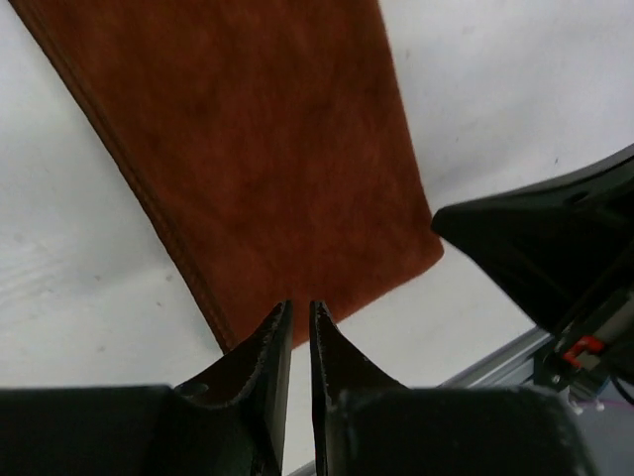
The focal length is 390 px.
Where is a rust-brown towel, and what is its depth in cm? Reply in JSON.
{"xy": [248, 116], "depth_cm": 18.4}
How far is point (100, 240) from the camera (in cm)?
18.4
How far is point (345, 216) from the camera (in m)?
0.226
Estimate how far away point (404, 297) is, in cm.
28.6
